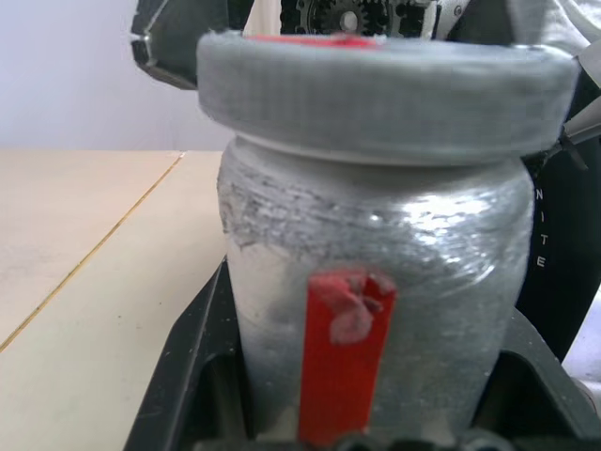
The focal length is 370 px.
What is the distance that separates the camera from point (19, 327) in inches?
11.11

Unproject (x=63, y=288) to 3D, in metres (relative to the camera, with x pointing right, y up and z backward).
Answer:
(-0.209, -0.055, -0.321)

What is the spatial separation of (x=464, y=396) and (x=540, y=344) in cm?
1.7

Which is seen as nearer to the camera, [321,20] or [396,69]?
[396,69]

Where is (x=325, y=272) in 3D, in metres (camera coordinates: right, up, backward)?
(0.004, -0.007, -0.059)

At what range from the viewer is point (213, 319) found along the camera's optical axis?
0.212ft

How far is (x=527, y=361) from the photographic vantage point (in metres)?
0.059

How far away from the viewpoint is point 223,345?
0.060 m

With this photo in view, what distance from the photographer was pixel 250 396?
6.3cm

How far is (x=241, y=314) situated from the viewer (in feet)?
0.198

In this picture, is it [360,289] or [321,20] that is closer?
[360,289]

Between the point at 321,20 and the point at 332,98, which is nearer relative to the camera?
the point at 332,98

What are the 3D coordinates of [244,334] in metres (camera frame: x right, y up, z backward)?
(-0.009, -0.018, -0.061)

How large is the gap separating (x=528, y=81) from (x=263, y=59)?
3.8 centimetres

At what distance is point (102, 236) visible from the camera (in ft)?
1.295

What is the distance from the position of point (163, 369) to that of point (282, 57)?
0.165ft

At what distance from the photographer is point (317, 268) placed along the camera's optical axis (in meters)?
0.059

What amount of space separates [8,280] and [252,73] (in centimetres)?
38.4

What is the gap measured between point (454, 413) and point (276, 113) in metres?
0.056

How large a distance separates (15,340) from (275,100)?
317 mm

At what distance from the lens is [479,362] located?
0.190 ft
